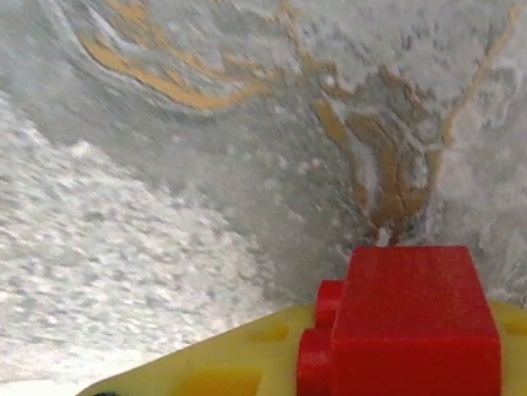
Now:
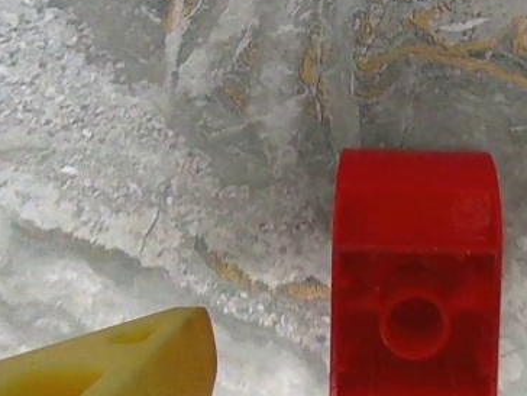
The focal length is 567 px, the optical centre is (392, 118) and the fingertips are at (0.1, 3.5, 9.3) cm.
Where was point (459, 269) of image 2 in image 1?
out of view
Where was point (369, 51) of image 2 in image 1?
out of view
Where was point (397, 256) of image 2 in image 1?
out of view
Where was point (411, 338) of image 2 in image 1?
out of view
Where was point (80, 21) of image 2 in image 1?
[262, 251]
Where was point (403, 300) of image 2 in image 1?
out of view
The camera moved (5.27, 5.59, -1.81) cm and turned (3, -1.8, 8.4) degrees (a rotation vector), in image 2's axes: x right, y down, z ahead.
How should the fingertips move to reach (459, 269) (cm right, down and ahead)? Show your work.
Match in image 1: out of view, so can't triangulate
Estimated depth ~ 9.7 cm
Right of the camera = (x - centre x) * depth / focal length = (459 - 392) * 9.7 / 567 = 1.1 cm
Down from the camera = (y - centre y) * depth / focal length = (269 - 118) * 9.7 / 567 = 2.6 cm
Offset = (right, down, depth) - fingertips = (1.1, 2.6, 9.7) - (0.1, 3.5, 9.3) = (1.0, -0.9, 0.4) cm
Between the fingers? maybe
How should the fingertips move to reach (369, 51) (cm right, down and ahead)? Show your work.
Match in image 1: out of view, so can't triangulate
Estimated depth ~ 12.6 cm
Right of the camera = (x - centre x) * depth / focal length = (369 - 392) * 12.6 / 567 = -0.5 cm
Down from the camera = (y - centre y) * depth / focal length = (51 - 118) * 12.6 / 567 = -1.5 cm
Offset = (right, down, depth) - fingertips = (-0.5, -1.5, 12.6) - (0.1, 3.5, 9.3) = (-0.6, -5.0, 3.3) cm
Between the fingers? no
